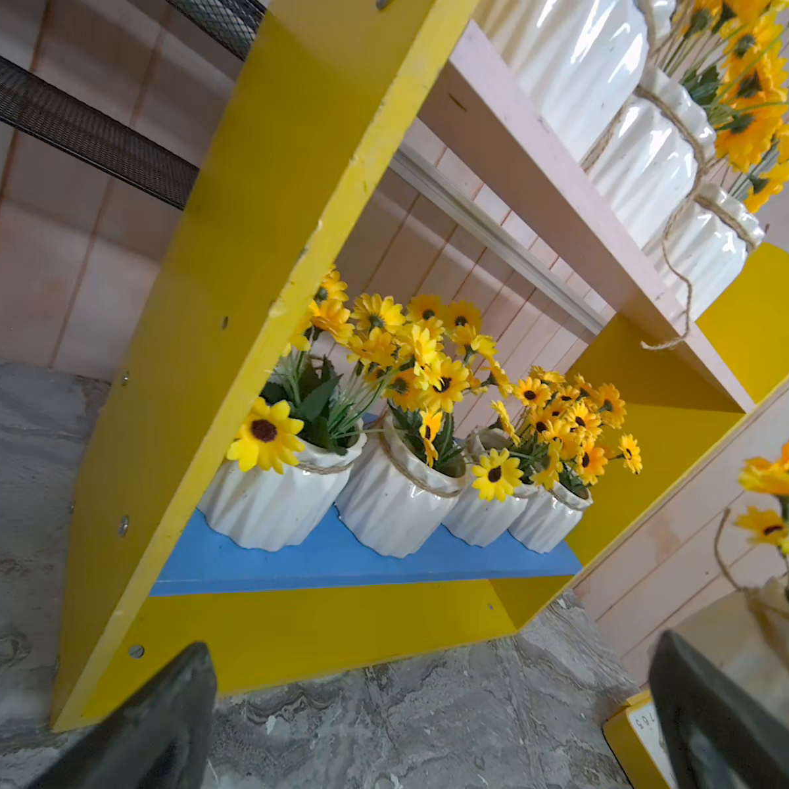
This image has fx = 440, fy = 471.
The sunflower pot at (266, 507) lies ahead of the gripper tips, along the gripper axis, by 14.4cm.
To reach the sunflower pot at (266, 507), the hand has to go left.
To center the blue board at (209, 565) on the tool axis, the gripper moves 12.7cm left and 10.2cm down.
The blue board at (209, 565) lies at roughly 25.1cm from the camera.
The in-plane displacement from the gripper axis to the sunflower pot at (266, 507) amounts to 9.8cm left and 8.0cm down.
